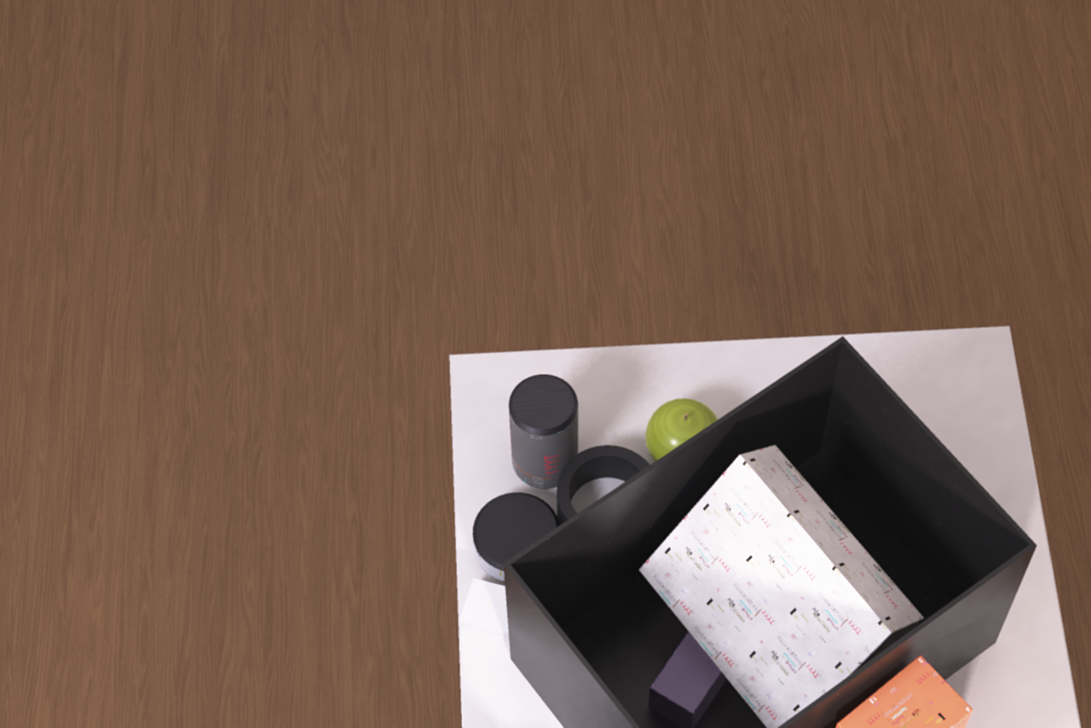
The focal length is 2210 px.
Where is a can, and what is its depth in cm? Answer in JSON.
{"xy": [543, 429], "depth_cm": 208.2}
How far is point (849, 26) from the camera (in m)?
3.357
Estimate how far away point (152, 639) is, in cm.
288.1
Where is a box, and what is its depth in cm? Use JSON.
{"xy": [776, 587], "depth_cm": 195.9}
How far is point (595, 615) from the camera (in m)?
2.117
